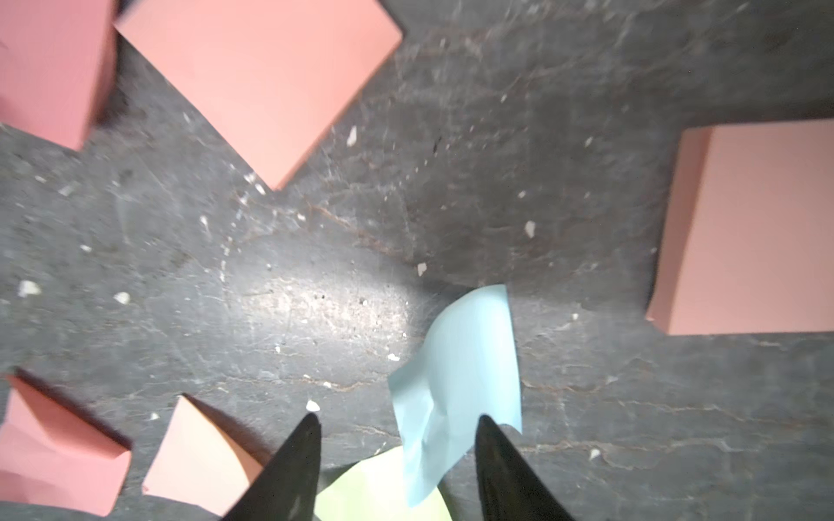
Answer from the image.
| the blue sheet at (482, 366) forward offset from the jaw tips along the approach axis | 4.4 centimetres. |
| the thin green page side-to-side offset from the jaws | Left by 2.3 centimetres. |
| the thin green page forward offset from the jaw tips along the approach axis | 3.9 centimetres. |
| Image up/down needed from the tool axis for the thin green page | Down. |
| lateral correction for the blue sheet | Right. |
